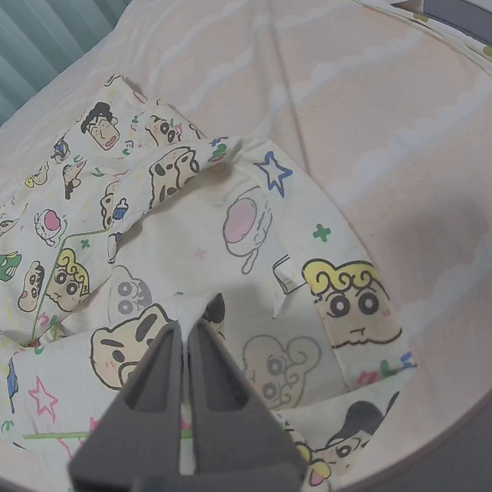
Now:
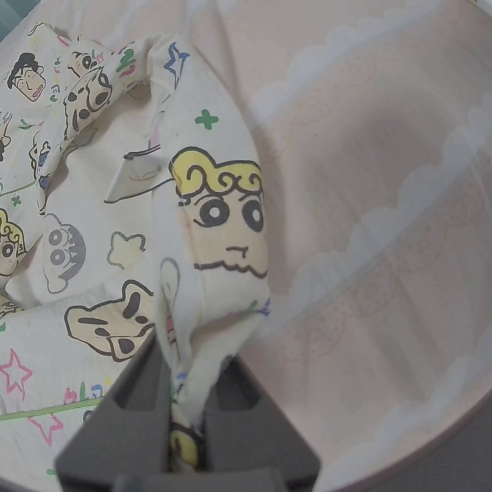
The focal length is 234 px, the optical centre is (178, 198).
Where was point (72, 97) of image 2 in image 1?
[160, 171]
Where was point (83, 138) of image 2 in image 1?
[162, 206]
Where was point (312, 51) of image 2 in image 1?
[374, 153]
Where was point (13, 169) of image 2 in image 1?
[82, 213]
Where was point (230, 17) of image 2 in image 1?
[303, 108]
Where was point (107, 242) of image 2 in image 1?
[174, 302]
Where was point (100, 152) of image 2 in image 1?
[173, 218]
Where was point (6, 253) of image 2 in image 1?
[69, 291]
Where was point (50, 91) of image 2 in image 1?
[123, 145]
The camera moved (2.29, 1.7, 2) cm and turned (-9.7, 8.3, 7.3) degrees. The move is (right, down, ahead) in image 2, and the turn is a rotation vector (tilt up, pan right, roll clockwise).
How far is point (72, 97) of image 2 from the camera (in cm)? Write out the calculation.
Match in image 1: (160, 171)
Lens distortion: too large to triangulate
Depth by eye ≈ 12.7 cm
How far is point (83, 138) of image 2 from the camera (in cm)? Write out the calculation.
Match in image 1: (162, 206)
Lens distortion: too large to triangulate
Depth by eye ≈ 13.2 cm
